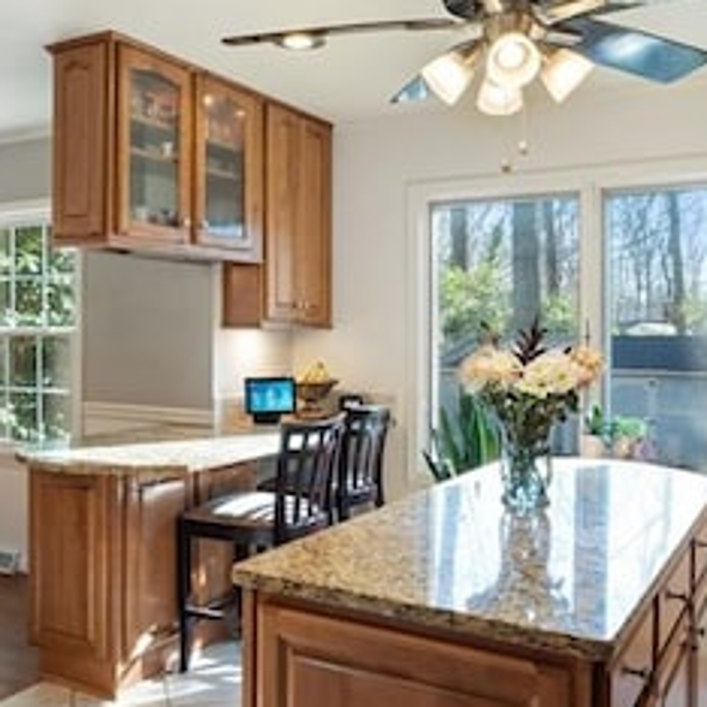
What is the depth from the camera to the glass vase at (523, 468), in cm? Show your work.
Edges: (526, 430), (526, 516)
True span across the view ≈ 22.4 cm
Span in pixels = 516 − 430 = 86 px
Focal length ≈ 850 px
Distance from the camera = focal length × true span / span in pixels = 850 × 22.4 / 86 = 221.4 cm
